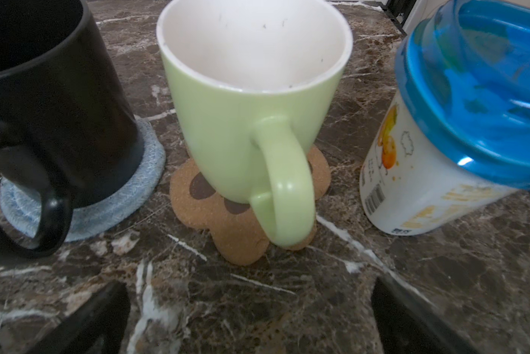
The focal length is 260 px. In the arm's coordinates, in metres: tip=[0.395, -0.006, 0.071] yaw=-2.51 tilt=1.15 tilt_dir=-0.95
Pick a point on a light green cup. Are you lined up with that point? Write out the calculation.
Light green cup: pixel (255, 43)
Spot straight below the gripper: (243, 319)
Offset right in the picture: about 0.003 m
Offset up in the picture: about 0.114 m
Picture right, in the arm's axes = (cos(yaw), sin(yaw)) = (cos(-2.51), sin(-2.51)) = (-0.807, -0.590)
Picture up, in the arm's axes = (-sin(yaw), cos(yaw)) = (0.590, -0.807)
Move = offset right * picture right + offset up * picture up = 0.003 * (-0.807, -0.590) + 0.114 * (0.590, -0.807) = (0.065, -0.094) m
Goal = tip + move = (0.395, -0.006) + (0.065, -0.094) = (0.460, -0.100) m
Length of the move = sqrt(0.065^2 + (-0.094)^2) = 0.114 m
Lined up (within 0.02 m)? 0.114 >= 0.02, so no
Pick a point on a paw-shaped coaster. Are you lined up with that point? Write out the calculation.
Paw-shaped coaster: pixel (204, 211)
Spot straight below the gripper: (243, 319)
Offset right in the picture: about -0.026 m
Offset up in the picture: about 0.055 m
Picture right, in the arm's axes = (cos(yaw), sin(yaw)) = (cos(-2.51), sin(-2.51)) = (-0.807, -0.590)
Picture up, in the arm's axes = (-sin(yaw), cos(yaw)) = (0.590, -0.807)
Move = offset right * picture right + offset up * picture up = -0.026 * (-0.807, -0.590) + 0.055 * (0.590, -0.807) = (0.053, -0.029) m
Goal = tip + move = (0.395, -0.006) + (0.053, -0.029) = (0.448, -0.035) m
Length of the move = sqrt(0.053^2 + (-0.029)^2) = 0.060 m
Lined up (within 0.02 m)? 0.060 >= 0.02, so no
